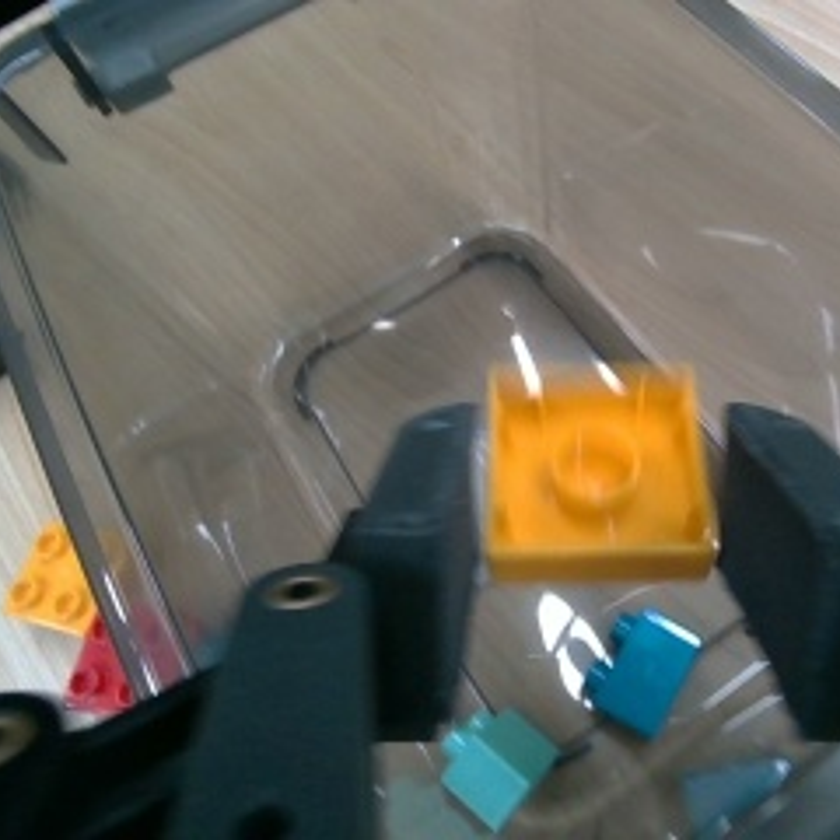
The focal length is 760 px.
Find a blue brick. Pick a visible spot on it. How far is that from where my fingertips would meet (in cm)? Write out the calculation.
Where the fingertips would meet: at (596, 478), depth ≈ 11.2 cm
Blue brick: at (635, 687), depth ≈ 21.9 cm
Ahead = object depth − fingertip depth = 21.9 − 11.2 = 10.7 cm
Right of the fingertips ≈ 2.0 cm
Down from the fingertips ≈ 6.9 cm
Straight-line distance = √(ahead² + right² + down²) = √(10.7² + 2.0² + 6.9²) = 12.9 cm
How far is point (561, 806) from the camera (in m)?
0.217
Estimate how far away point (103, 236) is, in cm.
21.1
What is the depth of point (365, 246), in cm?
29.8
